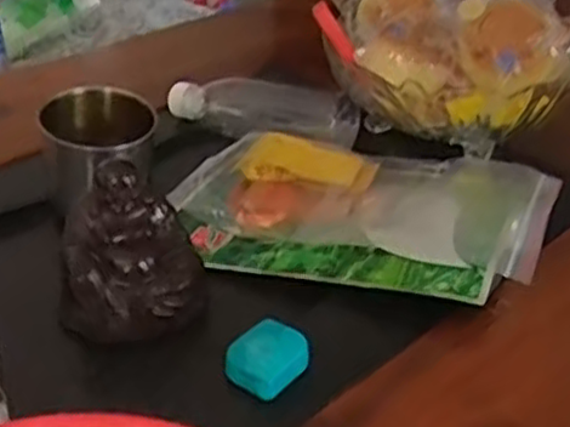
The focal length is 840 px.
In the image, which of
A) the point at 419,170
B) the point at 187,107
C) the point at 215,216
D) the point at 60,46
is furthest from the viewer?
the point at 60,46

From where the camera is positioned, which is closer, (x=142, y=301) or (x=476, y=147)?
(x=142, y=301)

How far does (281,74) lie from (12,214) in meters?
1.00

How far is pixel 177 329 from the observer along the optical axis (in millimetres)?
537

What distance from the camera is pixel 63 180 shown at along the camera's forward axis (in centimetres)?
64.2

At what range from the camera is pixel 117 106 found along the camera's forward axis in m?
0.67

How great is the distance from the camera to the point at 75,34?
1494 millimetres

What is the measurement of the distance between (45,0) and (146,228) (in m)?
0.98

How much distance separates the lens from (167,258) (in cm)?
54.9

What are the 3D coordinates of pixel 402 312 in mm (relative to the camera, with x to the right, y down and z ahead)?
(75, 63, 537)

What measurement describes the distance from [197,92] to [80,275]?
0.30 meters

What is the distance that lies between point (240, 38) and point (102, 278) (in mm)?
1071

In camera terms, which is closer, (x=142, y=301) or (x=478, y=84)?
(x=142, y=301)

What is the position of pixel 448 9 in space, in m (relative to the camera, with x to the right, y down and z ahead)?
(0.144, -0.180, 0.741)

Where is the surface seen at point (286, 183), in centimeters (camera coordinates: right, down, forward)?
(0.1, -2.4, 66.9)

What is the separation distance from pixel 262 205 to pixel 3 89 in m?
0.40

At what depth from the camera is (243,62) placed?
5.139 ft

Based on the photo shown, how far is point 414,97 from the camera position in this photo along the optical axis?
2.072ft

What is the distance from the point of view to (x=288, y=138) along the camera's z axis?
27.02 inches

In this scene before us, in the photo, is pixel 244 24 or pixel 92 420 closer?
pixel 92 420

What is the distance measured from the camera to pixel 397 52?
653 millimetres

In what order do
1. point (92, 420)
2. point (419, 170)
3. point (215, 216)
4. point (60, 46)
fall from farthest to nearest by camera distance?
point (60, 46) → point (419, 170) → point (215, 216) → point (92, 420)

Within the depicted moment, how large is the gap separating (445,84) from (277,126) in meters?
0.15
